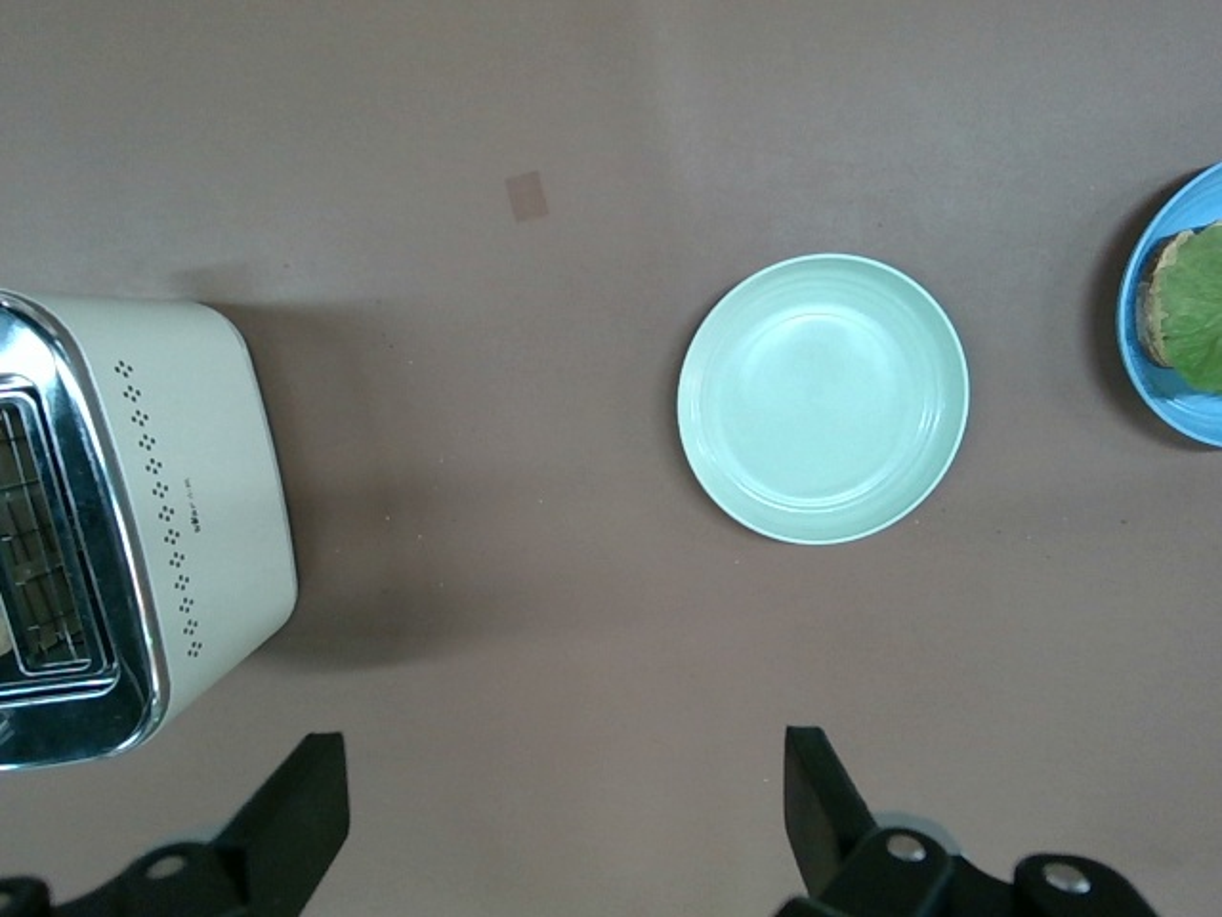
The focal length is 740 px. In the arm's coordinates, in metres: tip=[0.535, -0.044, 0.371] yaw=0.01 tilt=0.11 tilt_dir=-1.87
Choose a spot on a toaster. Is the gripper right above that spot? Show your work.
Toaster: pixel (146, 545)
Going straight down, the gripper lands at: (620, 451)
Error right in the picture ≈ -0.242 m
Error up in the picture ≈ -0.016 m
Picture right, in the arm's axes = (cos(yaw), sin(yaw)) = (cos(0.01), sin(0.01)) = (1.000, 0.010)
Picture up, in the arm's axes = (-sin(yaw), cos(yaw)) = (-0.010, 1.000)
Move = error right × picture right + error up × picture up = -0.242 × (1.000, 0.010) + (-0.016) × (-0.010, 1.000) = (-0.242, -0.018) m
Goal = tip + move = (0.535, -0.044) + (-0.242, -0.018) = (0.293, -0.062) m
Length of the move = √((-0.242)² + (-0.018)²) = 0.243 m
Lined up (within 0.02 m)? 0.243 ≥ 0.02, so no
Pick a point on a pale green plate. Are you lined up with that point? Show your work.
Pale green plate: pixel (825, 373)
Going straight down, the gripper lands at: (620, 451)
Error right in the picture ≈ 0.146 m
Error up in the picture ≈ 0.054 m
Picture right, in the arm's axes = (cos(yaw), sin(yaw)) = (cos(0.01), sin(0.01)) = (1.000, 0.010)
Picture up, in the arm's axes = (-sin(yaw), cos(yaw)) = (-0.010, 1.000)
Move = error right × picture right + error up × picture up = 0.146 × (1.000, 0.010) + 0.054 × (-0.010, 1.000) = (0.145, 0.055) m
Goal = tip + move = (0.535, -0.044) + (0.145, 0.055) = (0.680, 0.011) m
Length of the move = √(0.145² + 0.055²) = 0.155 m
Lined up (within 0.02 m)? 0.155 ≥ 0.02, so no
